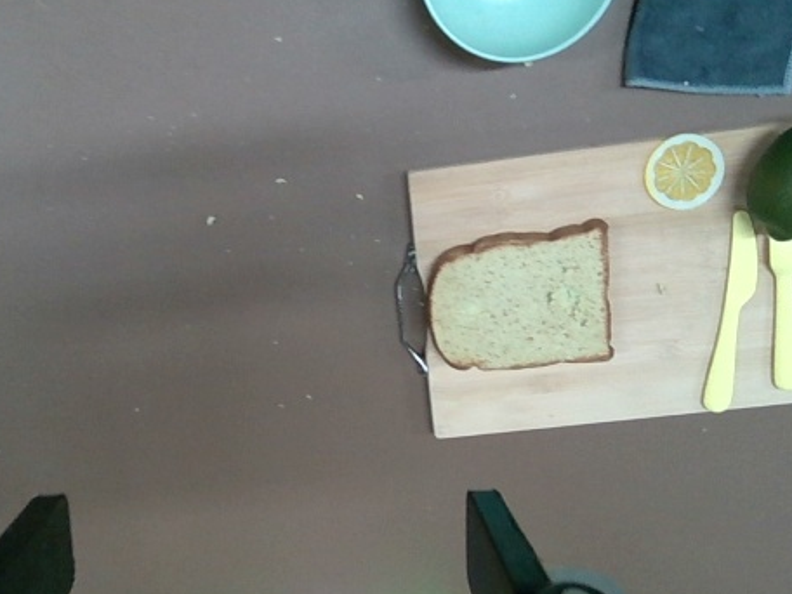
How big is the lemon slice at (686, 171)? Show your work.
Actual span ~ 5.9 cm
Edge pixels: (645, 171), (723, 171)
Span in the image = 723 - 645 = 78 px
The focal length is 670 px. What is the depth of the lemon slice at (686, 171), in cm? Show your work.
Depth = focal length * actual span / span in the image = 670 * 5.9 / 78 = 50.7 cm
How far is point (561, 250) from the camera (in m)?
0.51
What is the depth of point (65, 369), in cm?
59.6
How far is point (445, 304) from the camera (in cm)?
53.0
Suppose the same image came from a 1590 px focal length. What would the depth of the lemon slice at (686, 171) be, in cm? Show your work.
Depth = focal length * actual span / span in the image = 1590 * 5.9 / 78 = 120.3 cm
